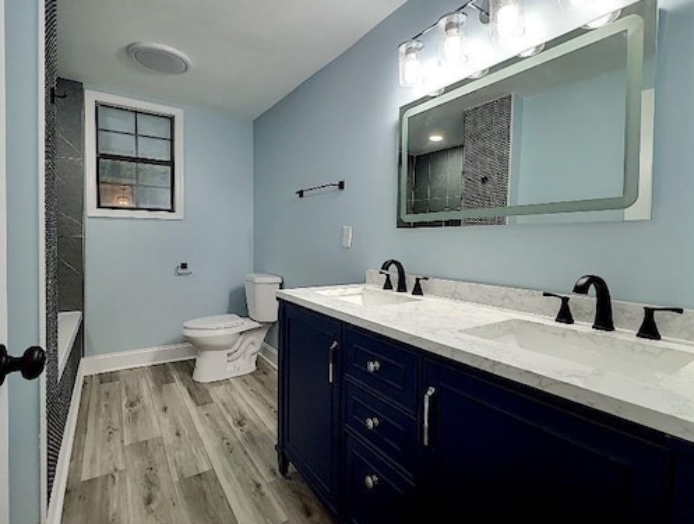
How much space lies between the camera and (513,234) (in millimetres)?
1402

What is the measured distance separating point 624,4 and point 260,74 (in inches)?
88.4

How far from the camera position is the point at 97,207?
2.98m

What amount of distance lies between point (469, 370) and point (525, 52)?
1157 mm

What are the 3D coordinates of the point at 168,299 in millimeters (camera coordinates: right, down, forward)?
(-1604, 326, 3306)

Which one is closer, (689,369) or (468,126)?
(689,369)

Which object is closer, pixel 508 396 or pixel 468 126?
pixel 508 396

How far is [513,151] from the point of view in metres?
1.40

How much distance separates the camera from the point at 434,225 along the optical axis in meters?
1.72

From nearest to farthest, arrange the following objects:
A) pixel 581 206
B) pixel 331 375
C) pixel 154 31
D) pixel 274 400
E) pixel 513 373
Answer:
pixel 513 373
pixel 581 206
pixel 331 375
pixel 154 31
pixel 274 400

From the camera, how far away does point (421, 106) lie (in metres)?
1.72

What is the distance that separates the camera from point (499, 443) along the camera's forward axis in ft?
2.77

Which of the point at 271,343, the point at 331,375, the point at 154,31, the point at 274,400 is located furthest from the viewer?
the point at 271,343

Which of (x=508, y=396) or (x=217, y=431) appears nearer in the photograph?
(x=508, y=396)

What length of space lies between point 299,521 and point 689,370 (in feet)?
4.67

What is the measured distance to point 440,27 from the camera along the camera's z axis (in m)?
1.52

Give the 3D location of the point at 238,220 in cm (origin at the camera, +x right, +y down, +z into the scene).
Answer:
(-108, -43, 361)

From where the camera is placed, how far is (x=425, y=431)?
102cm

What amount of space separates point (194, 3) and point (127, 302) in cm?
239

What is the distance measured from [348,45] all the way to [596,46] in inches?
59.4

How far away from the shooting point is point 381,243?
6.71ft

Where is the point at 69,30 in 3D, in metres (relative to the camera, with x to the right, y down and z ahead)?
(-1.64, -1.37, 2.07)

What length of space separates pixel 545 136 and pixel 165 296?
10.4 feet
